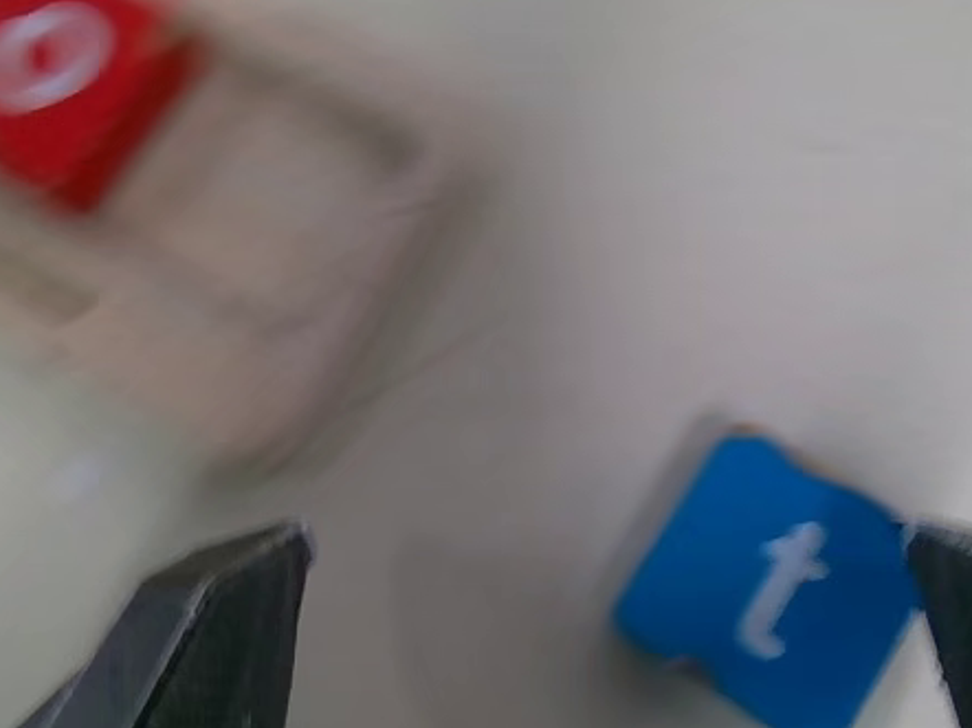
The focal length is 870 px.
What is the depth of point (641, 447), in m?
0.116
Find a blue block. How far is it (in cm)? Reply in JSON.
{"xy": [772, 586], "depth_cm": 11.2}
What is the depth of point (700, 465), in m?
0.116
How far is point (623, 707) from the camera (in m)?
0.111
